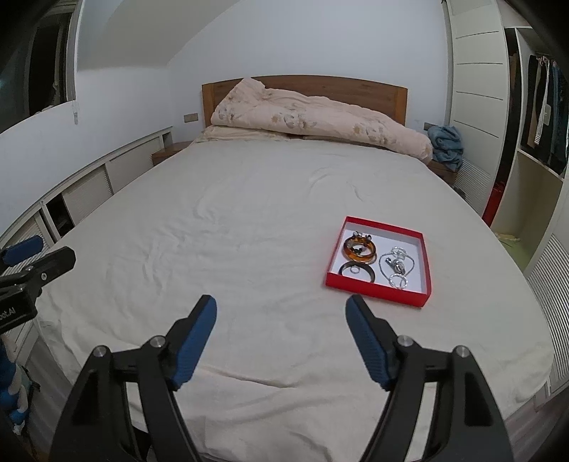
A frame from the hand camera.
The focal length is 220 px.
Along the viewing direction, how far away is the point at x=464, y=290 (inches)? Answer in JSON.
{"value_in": 13.8}
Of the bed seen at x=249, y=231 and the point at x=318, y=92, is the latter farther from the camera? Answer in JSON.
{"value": true}
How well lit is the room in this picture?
Brightly and fairly evenly lit
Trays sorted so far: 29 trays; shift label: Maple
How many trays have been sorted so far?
29 trays
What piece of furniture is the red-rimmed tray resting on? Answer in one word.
Bed
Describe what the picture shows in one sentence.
A robot's dark gripper fingers reach over a large bed with a pale cover, where a red-edged tray holds a few bangles and other small items, in a white bedroom with an open wardrobe.
